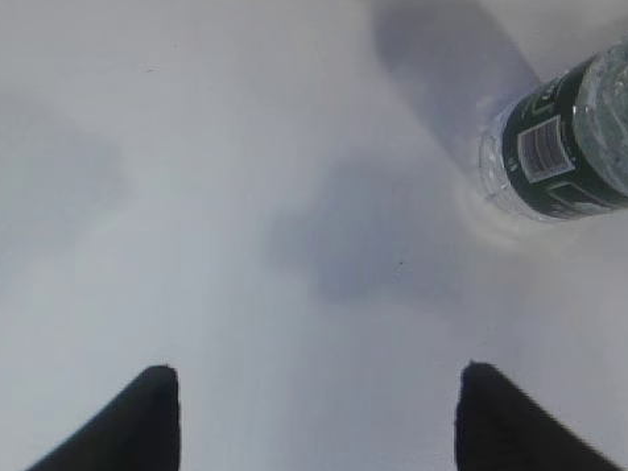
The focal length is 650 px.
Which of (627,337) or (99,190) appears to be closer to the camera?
(99,190)

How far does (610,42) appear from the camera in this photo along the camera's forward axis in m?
0.32

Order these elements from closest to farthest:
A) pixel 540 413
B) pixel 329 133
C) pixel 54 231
pixel 540 413 < pixel 54 231 < pixel 329 133

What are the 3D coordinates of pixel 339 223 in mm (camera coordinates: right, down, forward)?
(11, -5, 284)

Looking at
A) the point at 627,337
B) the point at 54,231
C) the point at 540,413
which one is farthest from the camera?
the point at 627,337

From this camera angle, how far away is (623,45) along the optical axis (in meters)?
0.21

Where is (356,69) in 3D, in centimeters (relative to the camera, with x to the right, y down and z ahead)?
(1.9, -7.4, 29.0)

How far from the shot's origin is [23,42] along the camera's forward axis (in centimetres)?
26.1

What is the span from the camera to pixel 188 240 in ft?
0.88

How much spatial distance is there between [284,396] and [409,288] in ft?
0.24

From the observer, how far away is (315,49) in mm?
287

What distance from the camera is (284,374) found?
27.4 cm

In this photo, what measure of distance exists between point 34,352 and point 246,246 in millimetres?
92

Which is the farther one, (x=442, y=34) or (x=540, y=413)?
(x=442, y=34)

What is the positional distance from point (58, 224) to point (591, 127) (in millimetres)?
200

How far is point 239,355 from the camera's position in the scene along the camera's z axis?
0.886ft

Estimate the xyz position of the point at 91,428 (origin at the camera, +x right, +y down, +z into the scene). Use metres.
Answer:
(-0.032, 0.028, 0.093)

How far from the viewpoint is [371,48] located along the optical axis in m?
0.29

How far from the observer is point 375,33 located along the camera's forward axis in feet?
0.96

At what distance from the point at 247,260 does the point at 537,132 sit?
0.411 ft

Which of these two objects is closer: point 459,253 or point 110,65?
point 110,65

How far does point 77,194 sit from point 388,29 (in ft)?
0.50
